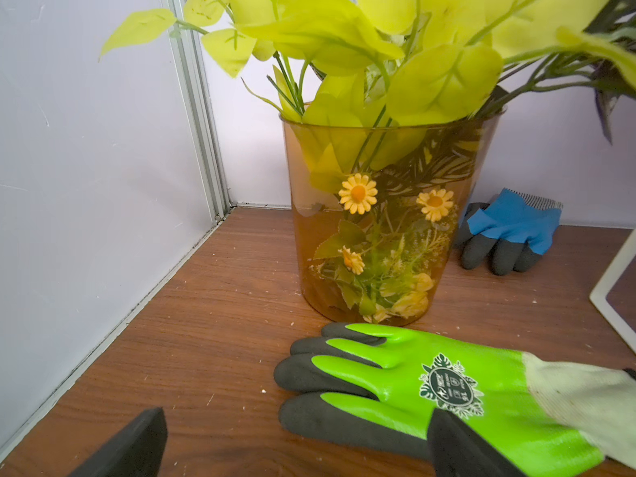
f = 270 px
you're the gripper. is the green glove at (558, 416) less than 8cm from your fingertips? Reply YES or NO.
NO.
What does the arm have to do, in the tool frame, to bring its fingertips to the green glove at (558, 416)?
Right by 17.3cm / down by 7.5cm / forward by 5.0cm.
